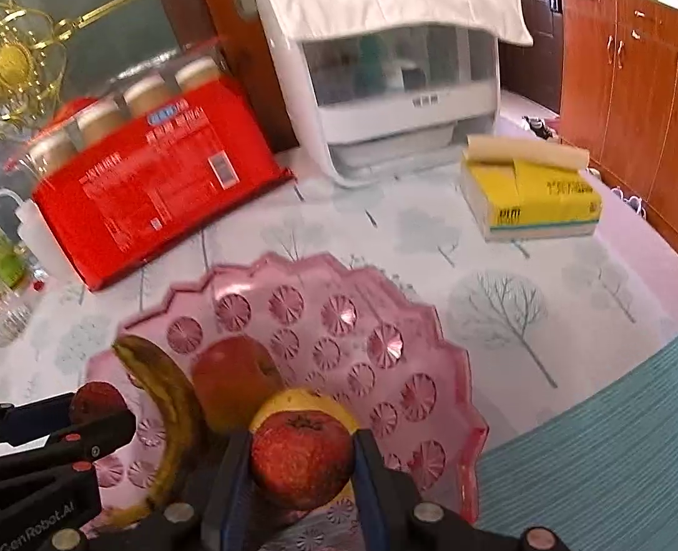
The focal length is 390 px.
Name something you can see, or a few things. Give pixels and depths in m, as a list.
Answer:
- brighter red fruit [303, 461]: 0.093 m
- red package [160, 178]: 0.395 m
- yellow tissue box [531, 200]: 0.327 m
- tree-print tablecloth [519, 297]: 0.309 m

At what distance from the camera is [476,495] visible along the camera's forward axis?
0.148m

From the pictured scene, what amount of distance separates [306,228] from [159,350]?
0.219 meters

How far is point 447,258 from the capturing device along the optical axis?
1.161 ft

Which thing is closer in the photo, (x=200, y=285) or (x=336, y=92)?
(x=200, y=285)

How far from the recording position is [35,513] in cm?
6.4

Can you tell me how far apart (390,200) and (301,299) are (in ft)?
0.670

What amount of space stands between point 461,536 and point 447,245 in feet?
1.077

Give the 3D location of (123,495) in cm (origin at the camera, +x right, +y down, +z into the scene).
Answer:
(-14.5, 14.5, 19.6)

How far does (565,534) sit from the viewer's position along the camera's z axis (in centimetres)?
17.0

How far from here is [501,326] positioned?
292 mm

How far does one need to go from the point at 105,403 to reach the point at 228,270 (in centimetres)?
14.9

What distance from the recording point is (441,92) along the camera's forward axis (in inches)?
15.13

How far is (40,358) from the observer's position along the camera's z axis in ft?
1.153

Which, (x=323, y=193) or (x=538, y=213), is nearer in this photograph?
(x=538, y=213)

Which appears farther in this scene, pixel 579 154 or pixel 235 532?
pixel 579 154

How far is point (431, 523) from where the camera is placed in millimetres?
65

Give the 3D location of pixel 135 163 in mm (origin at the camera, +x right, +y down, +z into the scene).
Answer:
(-223, -136, 376)
